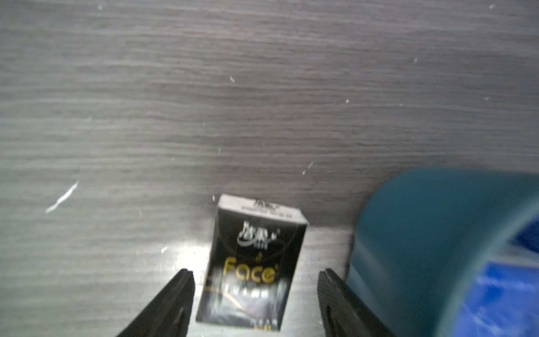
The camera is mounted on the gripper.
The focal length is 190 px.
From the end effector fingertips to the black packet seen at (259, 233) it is 2.1 cm.
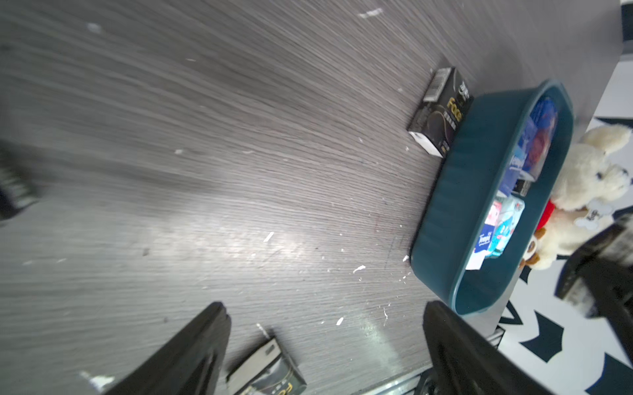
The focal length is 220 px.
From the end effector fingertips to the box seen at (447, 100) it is 19.6 cm.
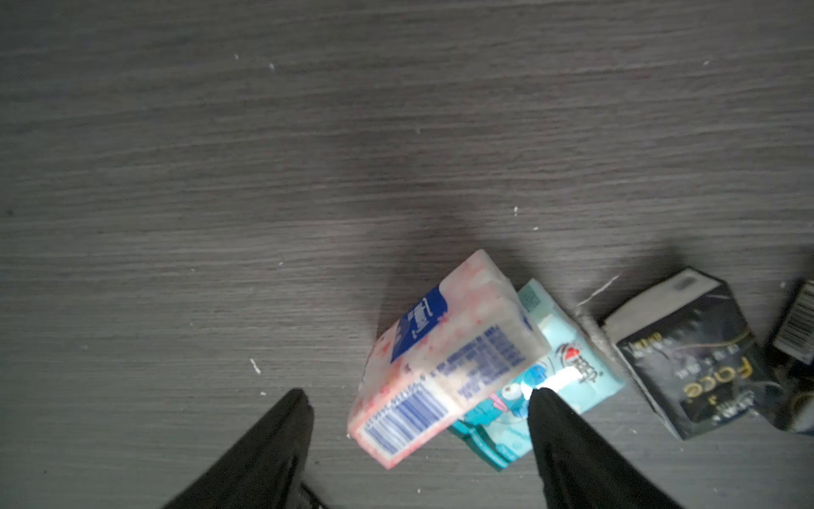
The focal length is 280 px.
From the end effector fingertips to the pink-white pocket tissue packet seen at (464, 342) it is 2.7 cm.
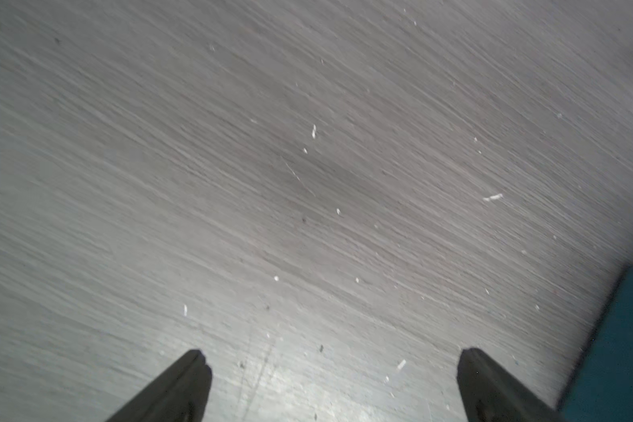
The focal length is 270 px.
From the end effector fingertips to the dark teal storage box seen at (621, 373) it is 31.0 cm.
